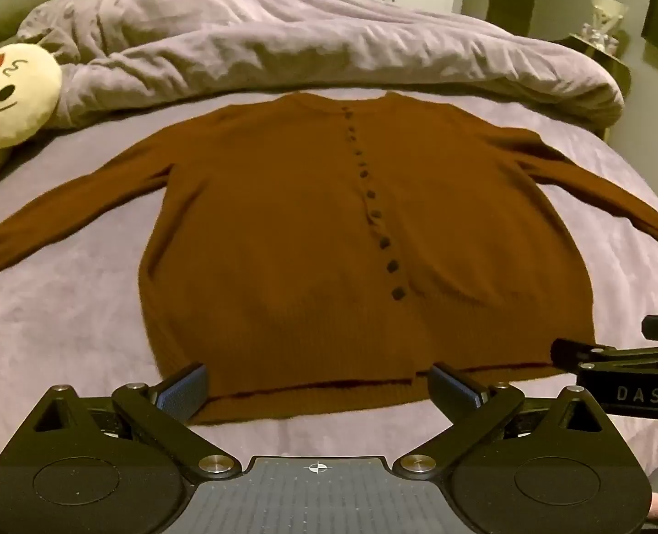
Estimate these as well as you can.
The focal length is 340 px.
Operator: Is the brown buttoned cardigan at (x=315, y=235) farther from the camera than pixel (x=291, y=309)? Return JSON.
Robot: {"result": true}
